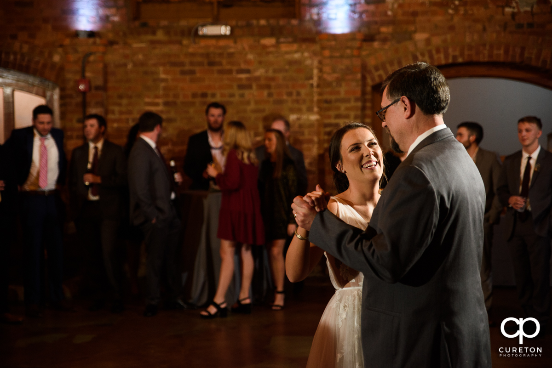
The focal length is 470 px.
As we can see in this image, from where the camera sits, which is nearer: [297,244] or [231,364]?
[297,244]

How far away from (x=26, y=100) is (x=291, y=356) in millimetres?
4657

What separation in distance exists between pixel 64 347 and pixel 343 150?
282 cm

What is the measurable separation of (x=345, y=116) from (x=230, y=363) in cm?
339

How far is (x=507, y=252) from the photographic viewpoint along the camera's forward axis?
17.4 feet

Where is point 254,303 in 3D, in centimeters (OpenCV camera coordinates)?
(-22, 122, 481)

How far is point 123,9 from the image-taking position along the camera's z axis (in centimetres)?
577

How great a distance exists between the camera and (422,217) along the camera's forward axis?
126cm

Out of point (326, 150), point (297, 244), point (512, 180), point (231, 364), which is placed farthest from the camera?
point (326, 150)

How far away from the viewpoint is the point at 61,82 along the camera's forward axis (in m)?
5.80

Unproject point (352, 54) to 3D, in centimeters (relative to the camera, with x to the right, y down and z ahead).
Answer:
(92, -156, 567)

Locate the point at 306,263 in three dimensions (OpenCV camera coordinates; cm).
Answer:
(11, 30, 176)

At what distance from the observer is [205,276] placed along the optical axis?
4.72 m

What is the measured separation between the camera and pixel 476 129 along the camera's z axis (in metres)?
4.50

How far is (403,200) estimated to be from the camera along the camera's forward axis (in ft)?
4.18

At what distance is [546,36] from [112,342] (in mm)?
5637

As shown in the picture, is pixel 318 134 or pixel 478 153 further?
pixel 318 134

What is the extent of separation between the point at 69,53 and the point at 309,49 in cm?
292

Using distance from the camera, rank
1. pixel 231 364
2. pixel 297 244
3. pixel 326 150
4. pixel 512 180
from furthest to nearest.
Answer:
pixel 326 150 > pixel 512 180 > pixel 231 364 > pixel 297 244

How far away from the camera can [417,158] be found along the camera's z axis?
4.39 ft

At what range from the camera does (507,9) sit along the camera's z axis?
5.54m

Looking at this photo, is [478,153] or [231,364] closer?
[231,364]

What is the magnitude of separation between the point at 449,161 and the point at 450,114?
24.1ft
